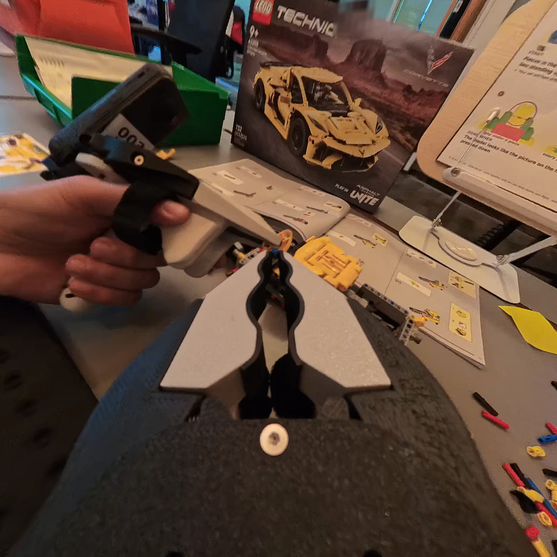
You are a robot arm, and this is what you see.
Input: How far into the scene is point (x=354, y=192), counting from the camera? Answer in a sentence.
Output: In camera coordinates, point (x=354, y=192) has a depth of 49.4 cm.
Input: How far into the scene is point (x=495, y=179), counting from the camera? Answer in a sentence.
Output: In camera coordinates, point (x=495, y=179) has a depth of 33.7 cm.
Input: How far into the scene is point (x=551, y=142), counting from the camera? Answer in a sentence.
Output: In camera coordinates, point (x=551, y=142) has a depth of 30.9 cm.
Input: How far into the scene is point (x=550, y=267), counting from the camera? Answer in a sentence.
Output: In camera coordinates, point (x=550, y=267) has a depth of 212.3 cm.
